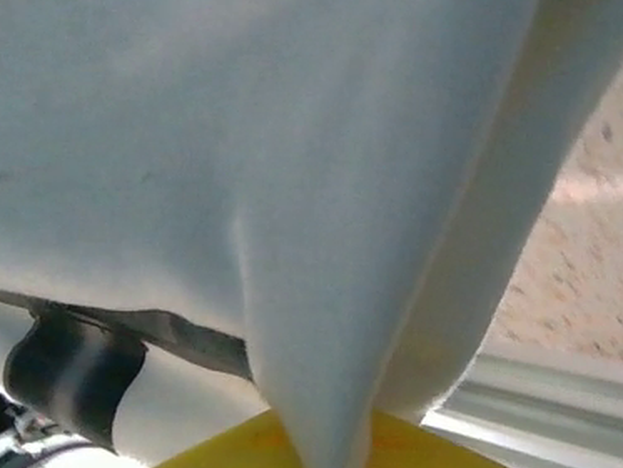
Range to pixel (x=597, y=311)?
0.21 meters.
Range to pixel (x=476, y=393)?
0.26 meters.
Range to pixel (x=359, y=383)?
0.09 meters.
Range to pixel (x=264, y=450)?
0.08 meters.
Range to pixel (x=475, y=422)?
0.27 meters.
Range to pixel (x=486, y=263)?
0.16 meters.
